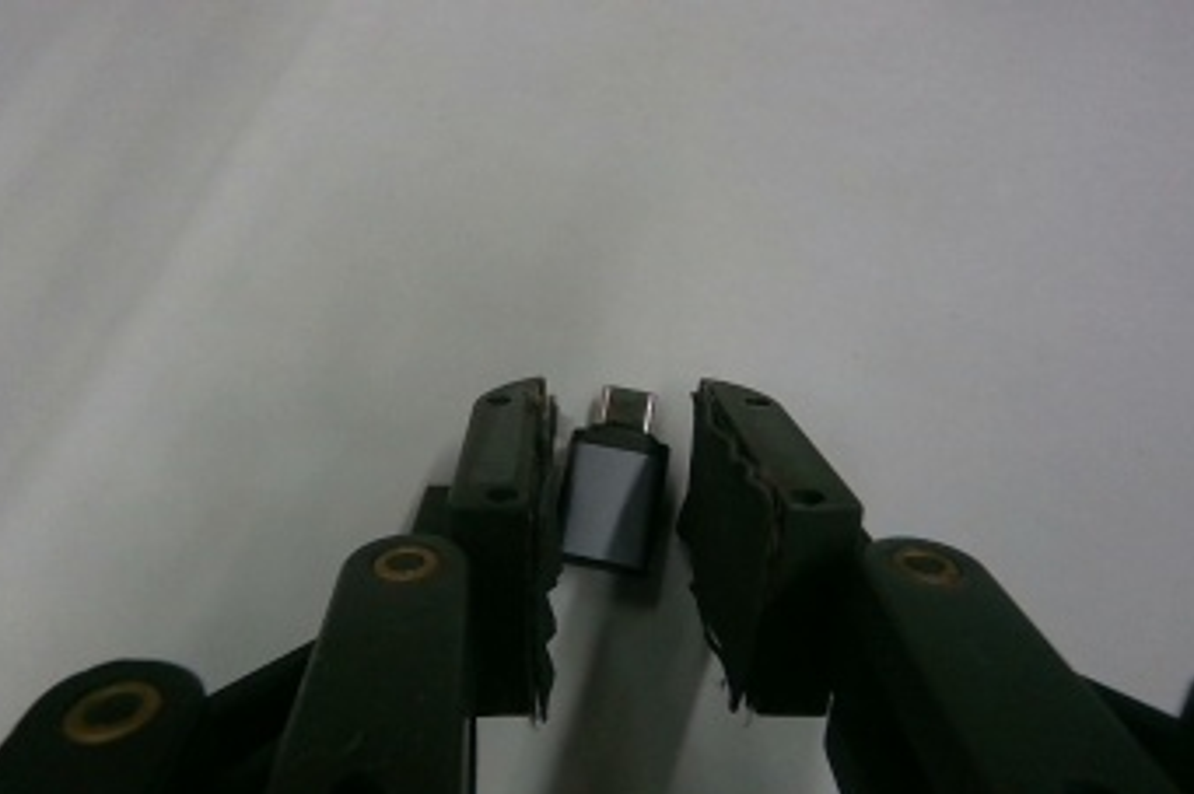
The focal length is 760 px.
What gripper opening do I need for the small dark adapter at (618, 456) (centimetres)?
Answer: 1.3 cm.
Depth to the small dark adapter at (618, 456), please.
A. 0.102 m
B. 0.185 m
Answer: A
